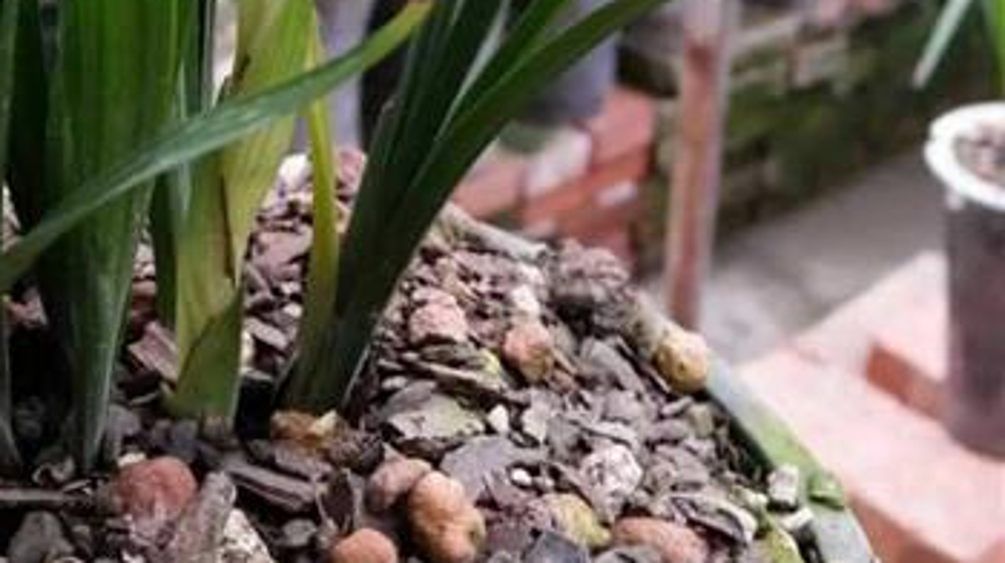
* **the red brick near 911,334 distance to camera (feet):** 4.8
